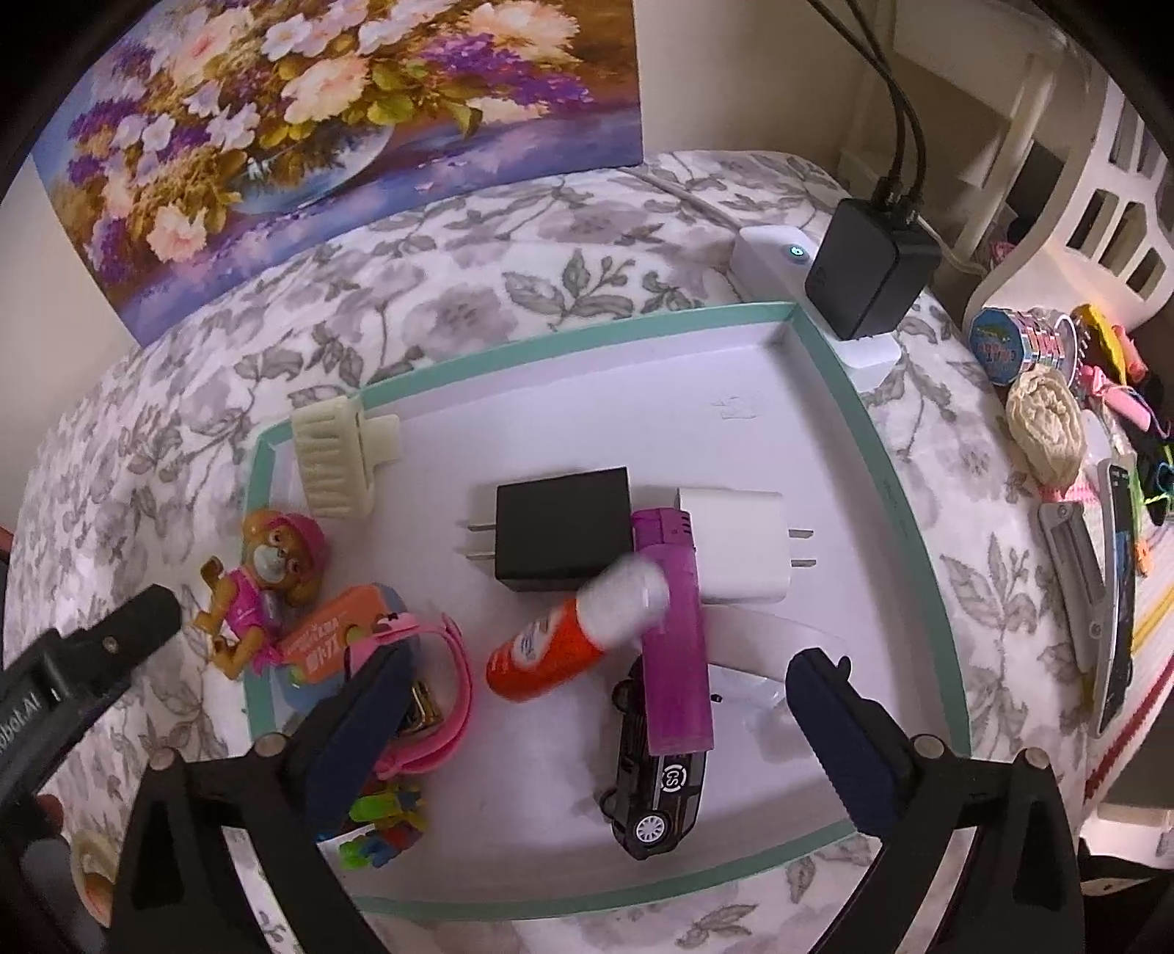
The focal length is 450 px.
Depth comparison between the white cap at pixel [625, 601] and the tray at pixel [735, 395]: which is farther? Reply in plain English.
Between the white cap at pixel [625, 601] and the tray at pixel [735, 395], the object deeper in the scene is the tray.
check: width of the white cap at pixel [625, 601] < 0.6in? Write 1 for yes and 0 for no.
0
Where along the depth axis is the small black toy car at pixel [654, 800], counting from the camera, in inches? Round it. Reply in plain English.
Relative to the camera, the small black toy car at pixel [654, 800] sits at a depth of 5in.
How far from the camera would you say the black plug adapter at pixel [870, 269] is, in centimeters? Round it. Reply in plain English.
The black plug adapter at pixel [870, 269] has a depth from the camera of 15cm.
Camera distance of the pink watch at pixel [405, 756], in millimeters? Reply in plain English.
The pink watch at pixel [405, 756] appears at a camera distance of 141mm.
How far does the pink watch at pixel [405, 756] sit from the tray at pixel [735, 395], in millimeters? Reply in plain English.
Measured in 3D, the distance from the tray at pixel [735, 395] to the pink watch at pixel [405, 756] is 217mm.
